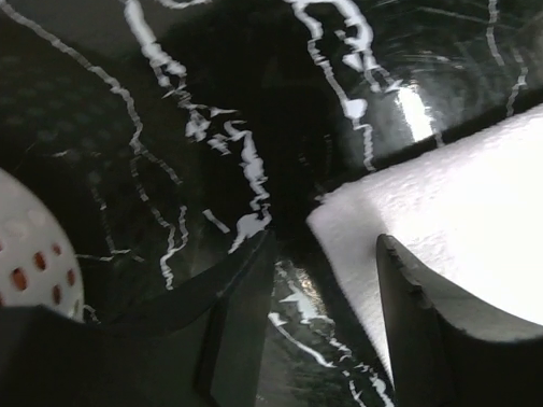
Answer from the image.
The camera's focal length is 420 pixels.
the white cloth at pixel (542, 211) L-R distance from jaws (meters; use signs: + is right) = 0.080
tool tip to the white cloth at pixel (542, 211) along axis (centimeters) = 1.2
